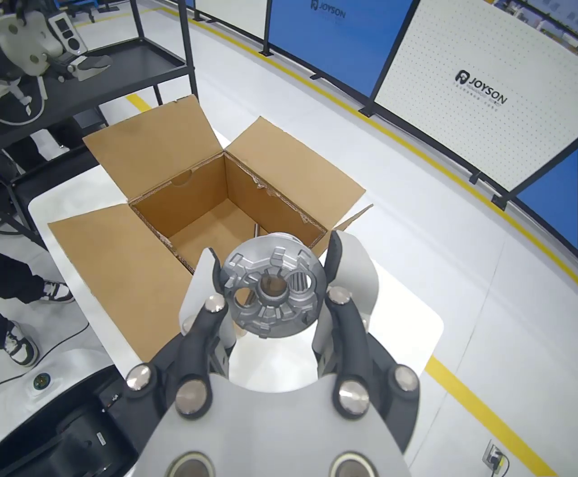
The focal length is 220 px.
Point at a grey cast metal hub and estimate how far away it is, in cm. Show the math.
Position in the image: (283, 275)
Endpoints: (261, 236), (288, 335)
Apparent size = √((288 - 261)² + (335 - 236)²) = 103 px
Actual size ≈ 5.1 cm
Distance = focal length × actual size / apparent size = 220 × 5.1 / 103 = 10.9 cm
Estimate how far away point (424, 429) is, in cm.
93.6
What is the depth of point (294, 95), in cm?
207.3
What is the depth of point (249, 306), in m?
0.109
